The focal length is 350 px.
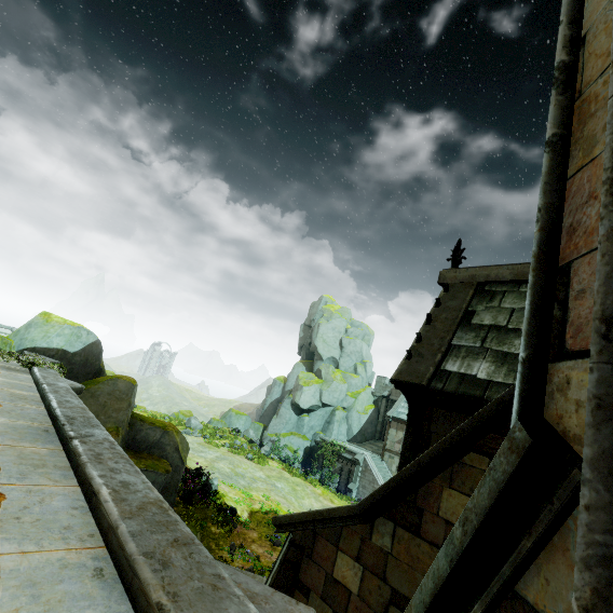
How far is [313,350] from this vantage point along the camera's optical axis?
43544mm

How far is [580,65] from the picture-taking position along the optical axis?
185 cm

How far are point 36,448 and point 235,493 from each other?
18088 millimetres

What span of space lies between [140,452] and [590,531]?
55.5 ft

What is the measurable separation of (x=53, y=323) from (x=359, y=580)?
1481 cm

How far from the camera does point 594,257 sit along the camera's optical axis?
4.54ft

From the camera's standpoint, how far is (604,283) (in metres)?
0.77

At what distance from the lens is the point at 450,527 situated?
516 centimetres

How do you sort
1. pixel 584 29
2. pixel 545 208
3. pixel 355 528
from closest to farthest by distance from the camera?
pixel 545 208, pixel 584 29, pixel 355 528

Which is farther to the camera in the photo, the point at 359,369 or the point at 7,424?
the point at 359,369

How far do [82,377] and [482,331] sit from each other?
618 inches

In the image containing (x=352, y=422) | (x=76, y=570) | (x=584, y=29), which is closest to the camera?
(x=584, y=29)

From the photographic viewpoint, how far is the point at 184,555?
280 cm

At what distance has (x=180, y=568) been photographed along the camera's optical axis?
103 inches

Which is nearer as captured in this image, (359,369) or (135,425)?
(135,425)

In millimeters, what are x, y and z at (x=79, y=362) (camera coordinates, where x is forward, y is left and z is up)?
(14641, 9807, -2389)

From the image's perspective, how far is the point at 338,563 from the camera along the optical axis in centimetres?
613

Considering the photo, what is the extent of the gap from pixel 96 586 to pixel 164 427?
1444 cm

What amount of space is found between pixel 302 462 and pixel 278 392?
10.2m

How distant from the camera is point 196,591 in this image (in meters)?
2.41

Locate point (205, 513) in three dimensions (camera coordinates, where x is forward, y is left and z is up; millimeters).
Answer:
(16980, 4977, -10136)

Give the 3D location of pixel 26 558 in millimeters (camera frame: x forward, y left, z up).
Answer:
(2562, 2105, -1890)

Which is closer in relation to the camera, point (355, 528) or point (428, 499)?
point (428, 499)
